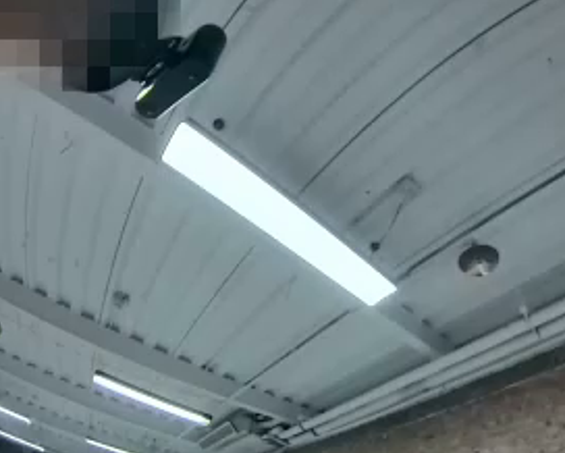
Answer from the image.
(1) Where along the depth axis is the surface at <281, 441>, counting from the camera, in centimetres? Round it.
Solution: Maybe 271cm.
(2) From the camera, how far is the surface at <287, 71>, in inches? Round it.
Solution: That's 53in.
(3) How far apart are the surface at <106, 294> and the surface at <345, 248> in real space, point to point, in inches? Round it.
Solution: 75in or so.
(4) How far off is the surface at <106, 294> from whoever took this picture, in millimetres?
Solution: About 2351mm from the camera.
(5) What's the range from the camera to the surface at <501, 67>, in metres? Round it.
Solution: Looks like 1.10m.
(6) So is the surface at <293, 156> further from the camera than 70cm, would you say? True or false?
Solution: true
